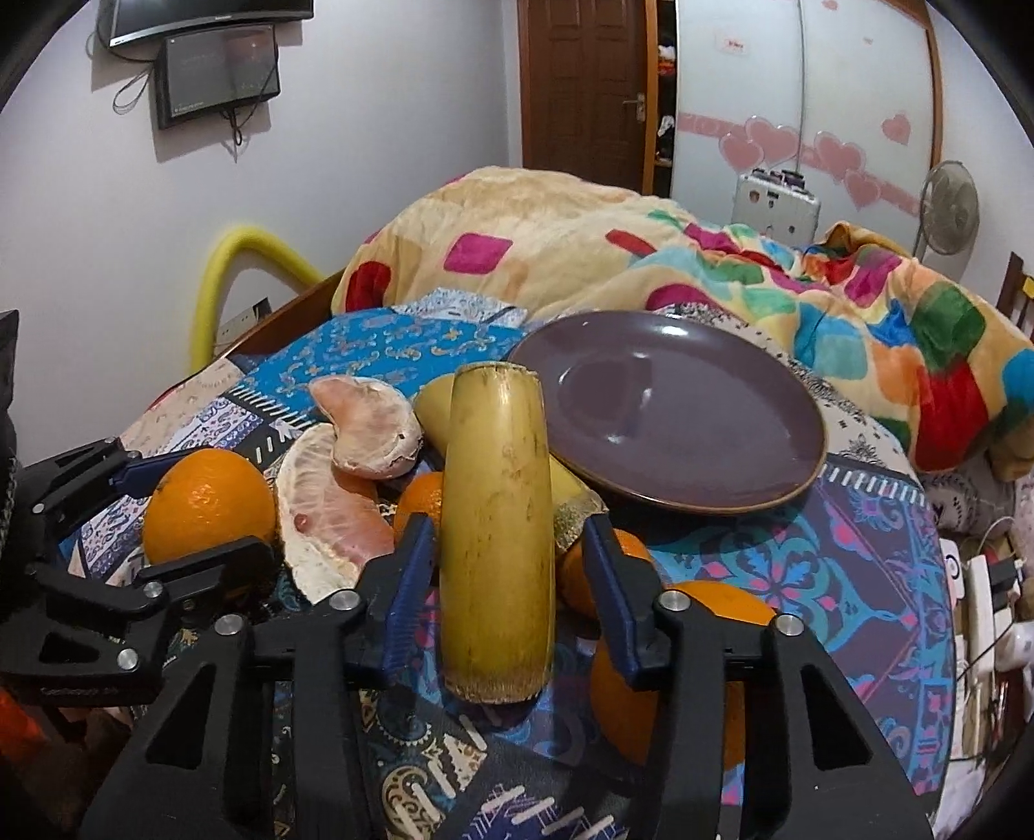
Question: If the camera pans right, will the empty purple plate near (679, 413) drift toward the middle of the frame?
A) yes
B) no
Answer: A) yes

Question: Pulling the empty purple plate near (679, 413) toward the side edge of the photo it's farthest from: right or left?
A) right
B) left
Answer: B) left

